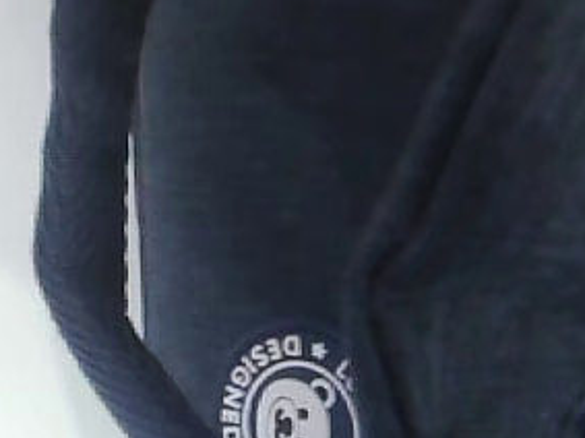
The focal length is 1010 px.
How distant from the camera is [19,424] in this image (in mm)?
202

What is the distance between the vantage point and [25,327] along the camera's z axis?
0.654 ft

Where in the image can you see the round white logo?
(286, 414)

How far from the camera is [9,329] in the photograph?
7.84 inches

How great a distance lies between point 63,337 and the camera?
0.20 m

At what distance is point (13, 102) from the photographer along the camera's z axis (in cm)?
19.4

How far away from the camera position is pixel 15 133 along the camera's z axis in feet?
0.64

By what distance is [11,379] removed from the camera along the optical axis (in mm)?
200

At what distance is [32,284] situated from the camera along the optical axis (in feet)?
0.65
